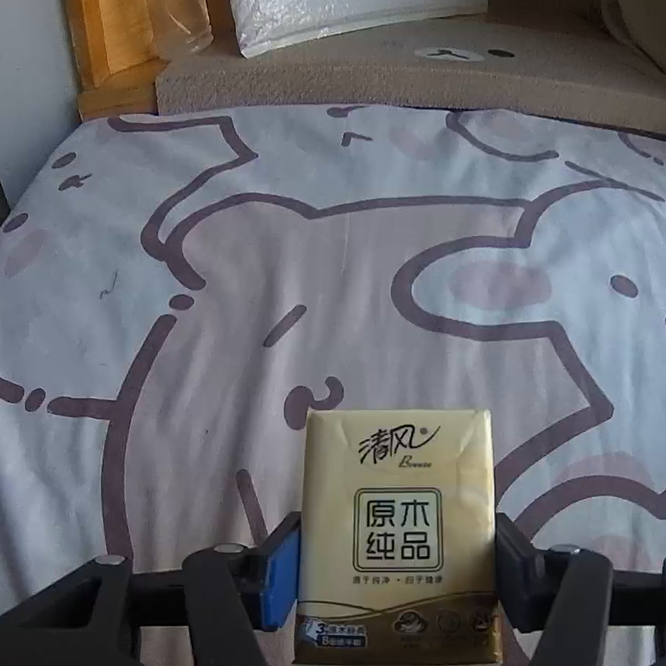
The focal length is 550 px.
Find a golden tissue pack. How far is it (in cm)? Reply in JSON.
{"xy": [397, 582], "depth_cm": 12.7}
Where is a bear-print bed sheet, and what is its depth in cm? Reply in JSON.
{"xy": [186, 285], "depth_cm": 29.4}
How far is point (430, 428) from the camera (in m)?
0.15
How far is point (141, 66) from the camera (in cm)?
42.8
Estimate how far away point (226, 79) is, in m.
0.41
